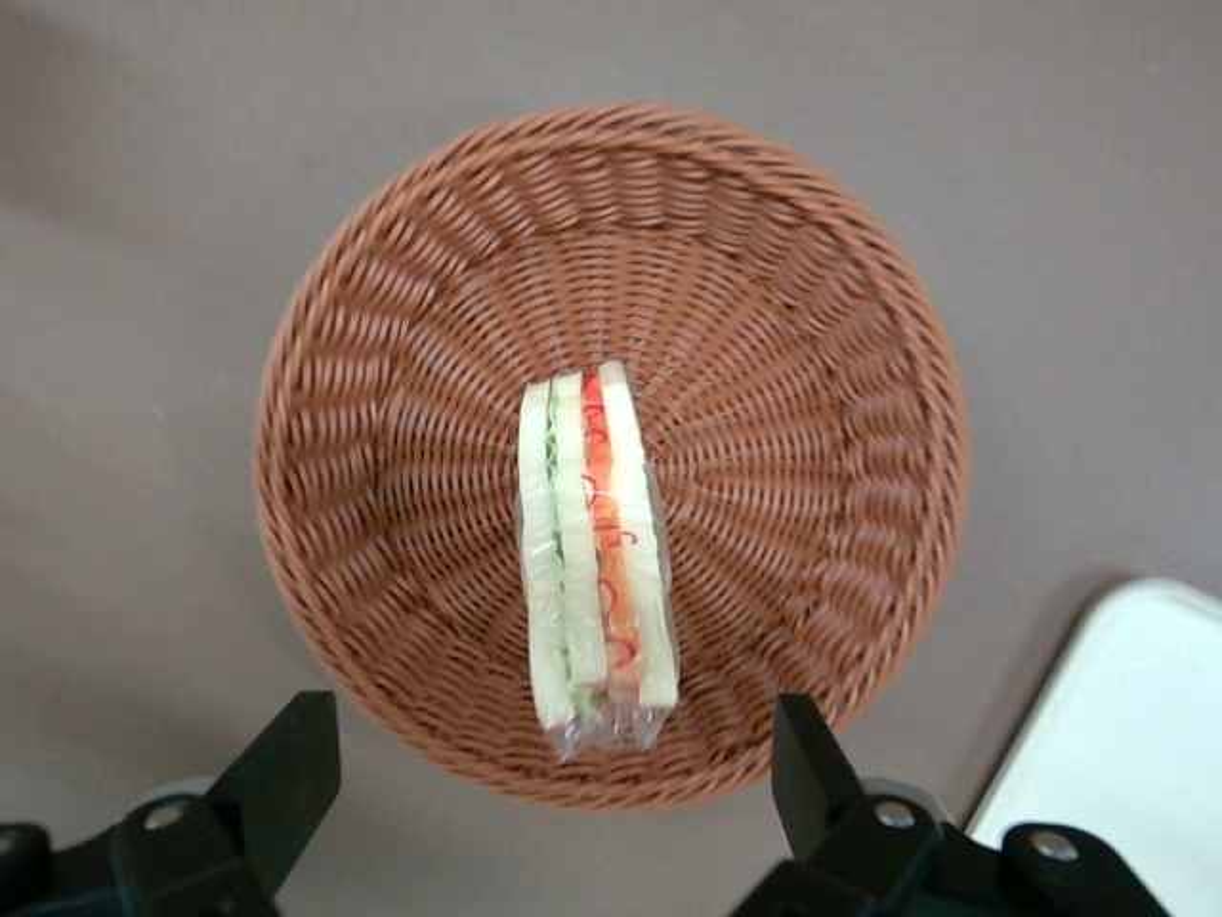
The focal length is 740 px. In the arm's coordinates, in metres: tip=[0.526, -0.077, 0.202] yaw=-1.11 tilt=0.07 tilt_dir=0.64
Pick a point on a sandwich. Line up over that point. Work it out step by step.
Sandwich: pixel (596, 554)
Spot straight below the gripper: (583, 592)
Gap right in the image ≈ 0.004 m
Gap up in the image ≈ 0.010 m
Image right, in the arm's axes = (cos(yaw), sin(yaw)) = (cos(-1.11), sin(-1.11)) = (0.445, -0.896)
Image up, in the arm's axes = (-sin(yaw), cos(yaw)) = (0.896, 0.445)
Move = gap right × image right + gap up × image up = 0.004 × (0.445, -0.896) + 0.010 × (0.896, 0.445) = (0.011, 0.001) m
New position = tip + move = (0.526, -0.077) + (0.011, 0.001) = (0.537, -0.076) m
Distance to move = √(0.011² + 0.001²) = 0.011 m
Lined up to begin with (within 0.02 m)? 0.011 < 0.02, so yes
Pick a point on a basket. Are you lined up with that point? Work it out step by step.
Basket: pixel (384, 383)
Spot straight below the gripper: (583, 592)
Gap right in the image ≈ -0.096 m
Gap up in the image ≈ 0.074 m
Image right, in the arm's axes = (cos(yaw), sin(yaw)) = (cos(-1.11), sin(-1.11)) = (0.445, -0.896)
Image up, in the arm's axes = (-sin(yaw), cos(yaw)) = (0.896, 0.445)
Move = gap right × image right + gap up × image up = -0.096 × (0.445, -0.896) + 0.074 × (0.896, 0.445) = (0.024, 0.119) m
New position = tip + move = (0.526, -0.077) + (0.024, 0.119) = (0.550, 0.042) m
Distance to move = √(0.024² + 0.119²) = 0.121 m
Lined up (within 0.02 m)? 0.121 ≥ 0.02, so no
